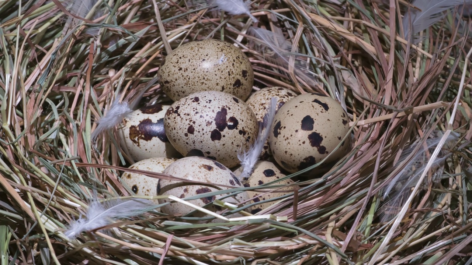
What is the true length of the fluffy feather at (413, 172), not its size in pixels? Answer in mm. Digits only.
34
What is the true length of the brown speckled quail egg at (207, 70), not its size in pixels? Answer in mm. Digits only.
34
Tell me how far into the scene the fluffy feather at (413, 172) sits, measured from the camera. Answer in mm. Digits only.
163
